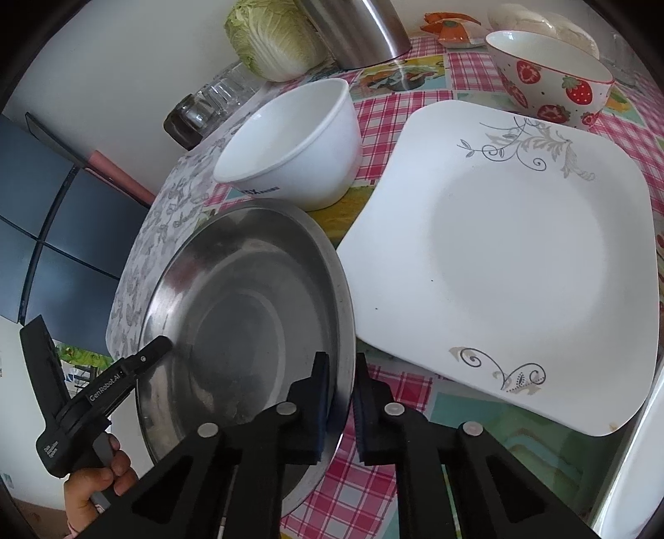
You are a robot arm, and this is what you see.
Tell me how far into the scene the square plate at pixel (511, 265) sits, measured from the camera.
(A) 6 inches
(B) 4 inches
(B) 4 inches
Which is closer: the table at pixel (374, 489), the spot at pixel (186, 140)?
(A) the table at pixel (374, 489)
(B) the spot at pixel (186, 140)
(A) the table at pixel (374, 489)
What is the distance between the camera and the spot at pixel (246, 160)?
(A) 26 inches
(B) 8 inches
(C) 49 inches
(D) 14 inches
(B) 8 inches
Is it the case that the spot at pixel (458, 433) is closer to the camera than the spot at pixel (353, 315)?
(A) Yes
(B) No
(A) Yes
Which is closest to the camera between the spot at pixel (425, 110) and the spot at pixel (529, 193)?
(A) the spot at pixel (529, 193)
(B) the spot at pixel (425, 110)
(A) the spot at pixel (529, 193)
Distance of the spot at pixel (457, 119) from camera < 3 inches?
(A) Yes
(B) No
(B) No
